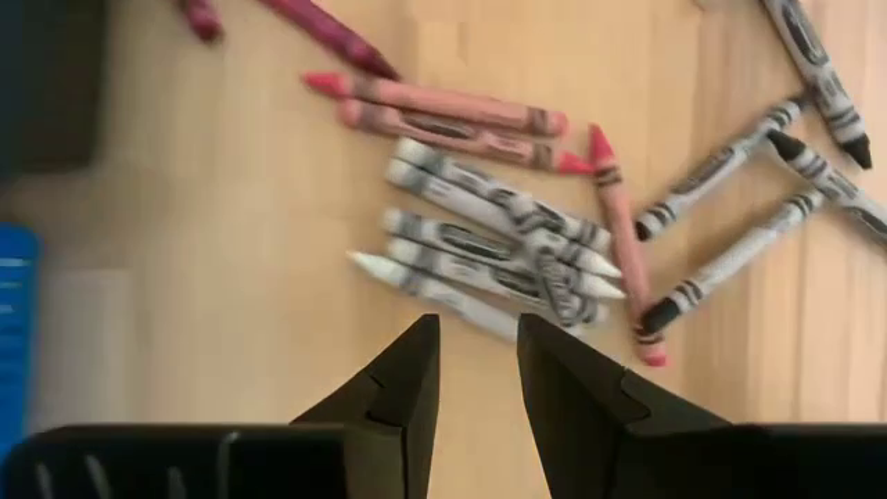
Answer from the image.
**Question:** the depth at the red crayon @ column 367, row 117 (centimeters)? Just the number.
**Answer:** 15.5

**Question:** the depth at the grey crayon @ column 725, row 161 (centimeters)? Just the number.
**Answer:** 16.9

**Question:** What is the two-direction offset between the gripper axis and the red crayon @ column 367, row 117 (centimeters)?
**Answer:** 3.6 to the left, 4.5 up

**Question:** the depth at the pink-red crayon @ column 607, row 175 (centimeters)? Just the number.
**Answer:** 16.4

